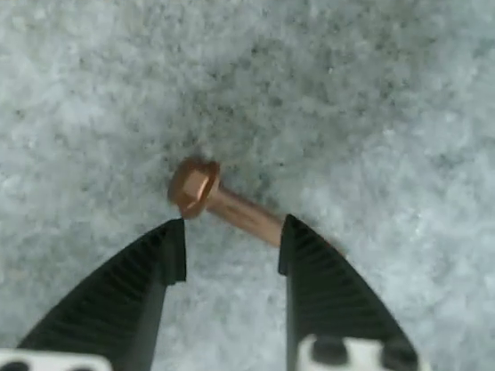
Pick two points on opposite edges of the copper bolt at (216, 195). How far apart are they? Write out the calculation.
Actual size ≈ 3.8 cm
Opposite edges: (170, 181), (268, 211)
Size in pixels = √((268 − 170)² + (211 − 181)²) = 102 px
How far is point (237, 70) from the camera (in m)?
0.13
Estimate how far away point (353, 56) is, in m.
0.14
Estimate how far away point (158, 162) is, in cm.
14.0
